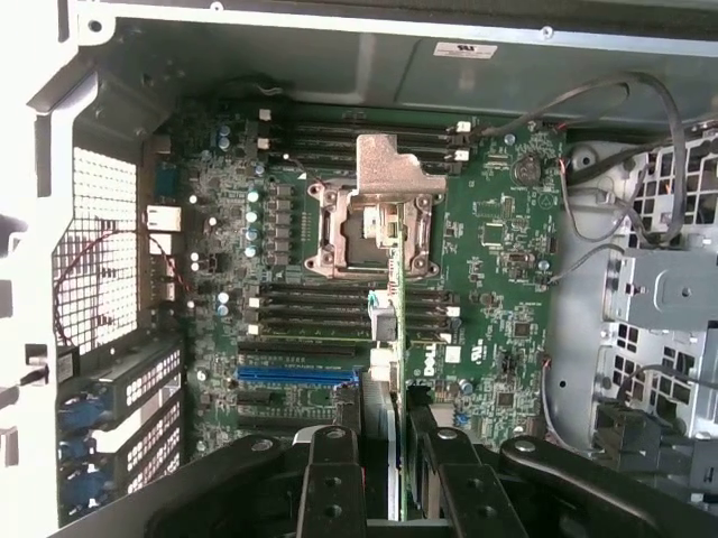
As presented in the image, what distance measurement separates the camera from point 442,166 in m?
0.33

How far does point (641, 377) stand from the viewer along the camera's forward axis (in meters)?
0.33

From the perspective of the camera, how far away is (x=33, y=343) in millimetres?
192

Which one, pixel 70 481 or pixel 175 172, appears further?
pixel 175 172

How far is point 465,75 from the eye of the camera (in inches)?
10.24

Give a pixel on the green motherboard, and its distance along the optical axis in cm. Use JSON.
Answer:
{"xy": [494, 248], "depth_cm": 34.2}

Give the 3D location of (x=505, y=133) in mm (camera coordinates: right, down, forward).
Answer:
(112, -107, 334)

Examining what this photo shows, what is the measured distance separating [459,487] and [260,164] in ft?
0.95

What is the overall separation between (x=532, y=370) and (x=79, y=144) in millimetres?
343

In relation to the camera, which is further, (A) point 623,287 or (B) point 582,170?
(B) point 582,170

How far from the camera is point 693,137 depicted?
1.048 ft

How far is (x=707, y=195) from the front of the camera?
282 mm

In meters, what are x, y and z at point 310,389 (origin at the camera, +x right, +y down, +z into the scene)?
(-0.038, 0.091, 0.350)

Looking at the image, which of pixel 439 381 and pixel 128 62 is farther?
pixel 439 381

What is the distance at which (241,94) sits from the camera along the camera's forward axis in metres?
0.32

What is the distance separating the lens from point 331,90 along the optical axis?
311 millimetres

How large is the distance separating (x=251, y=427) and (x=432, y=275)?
187 mm

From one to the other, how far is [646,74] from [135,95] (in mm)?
275

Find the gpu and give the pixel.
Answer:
[393, 337]
